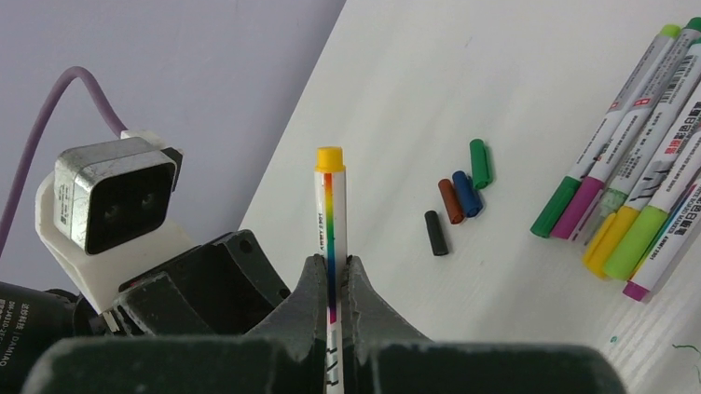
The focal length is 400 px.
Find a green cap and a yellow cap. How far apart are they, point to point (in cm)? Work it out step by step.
Green cap: pixel (624, 259), depth: about 21.1 cm
Yellow cap: pixel (618, 222), depth: about 21.9 cm
Gap across the image: about 2.0 cm
Depth gap = 21.9 - 21.1 = 0.8 cm
Distance = sqrt(gap across the image^2 + depth gap^2) = sqrt(2.0^2 + 0.8^2) = 2.2 cm
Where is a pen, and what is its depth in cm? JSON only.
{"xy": [663, 42], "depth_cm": 22.9}
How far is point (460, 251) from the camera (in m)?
0.314
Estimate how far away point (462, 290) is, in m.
0.302
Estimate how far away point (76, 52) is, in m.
0.557
